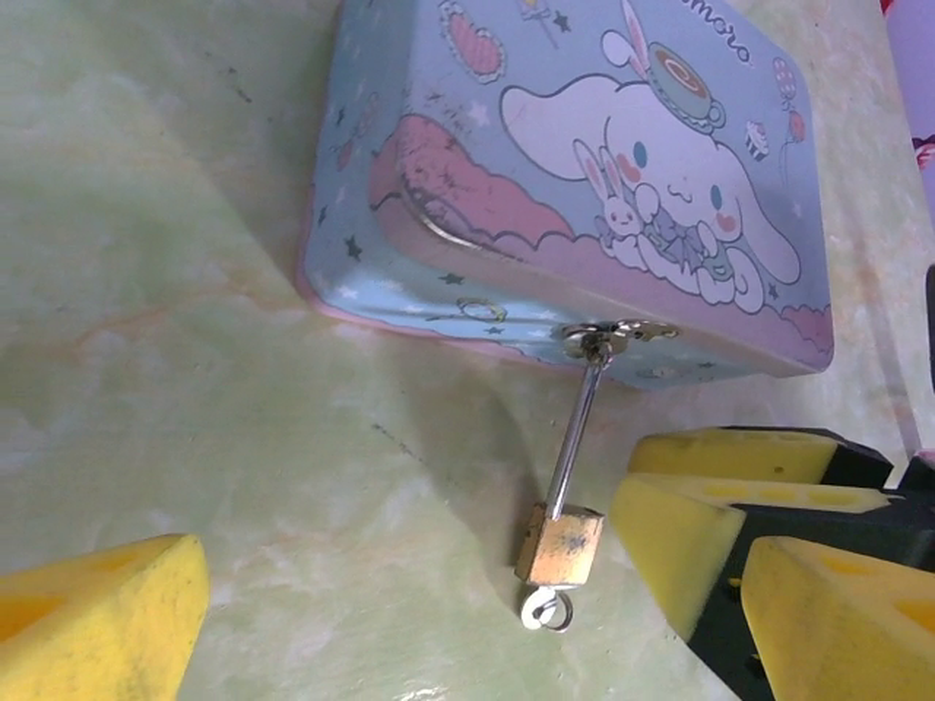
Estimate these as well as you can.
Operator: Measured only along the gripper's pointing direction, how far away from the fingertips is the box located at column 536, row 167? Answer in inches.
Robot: About 2.8 inches
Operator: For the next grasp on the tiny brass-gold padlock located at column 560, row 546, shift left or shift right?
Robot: Right
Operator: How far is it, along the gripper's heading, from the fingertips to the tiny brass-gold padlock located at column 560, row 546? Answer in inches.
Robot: About 2.6 inches
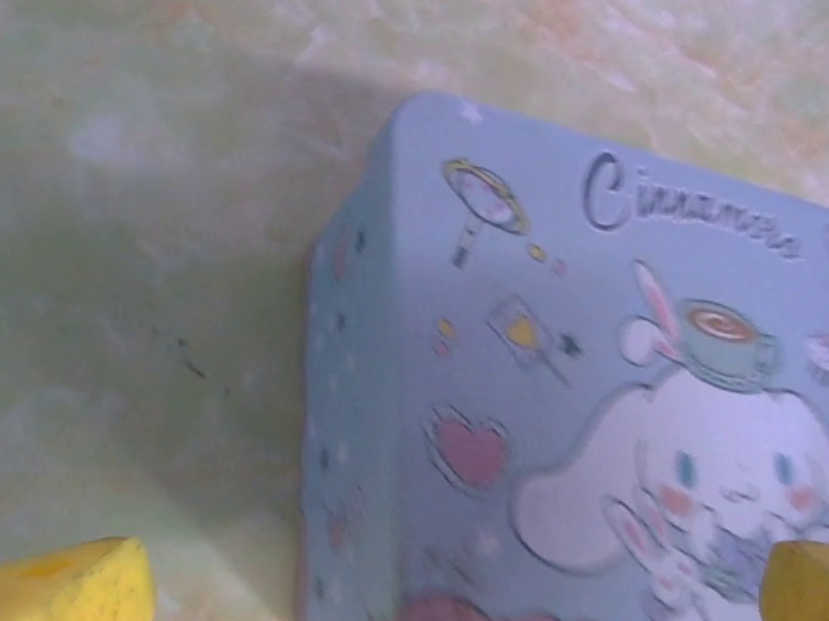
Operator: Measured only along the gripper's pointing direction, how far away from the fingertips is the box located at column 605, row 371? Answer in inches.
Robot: About 2.0 inches
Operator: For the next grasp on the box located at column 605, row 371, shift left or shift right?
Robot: Right
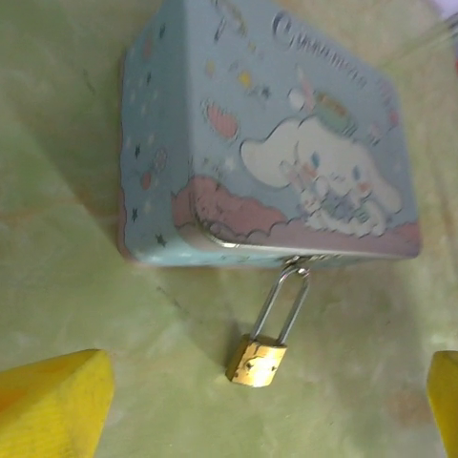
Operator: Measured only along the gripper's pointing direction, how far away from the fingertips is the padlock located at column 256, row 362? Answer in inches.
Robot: About 2.9 inches
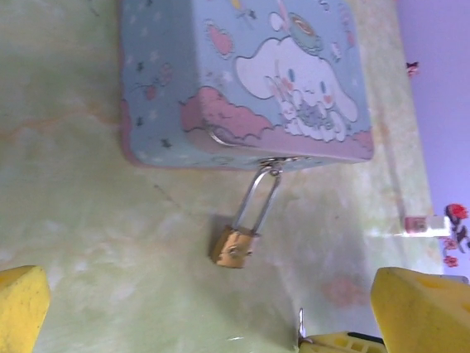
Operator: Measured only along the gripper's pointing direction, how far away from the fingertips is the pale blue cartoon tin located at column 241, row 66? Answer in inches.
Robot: About 3.6 inches
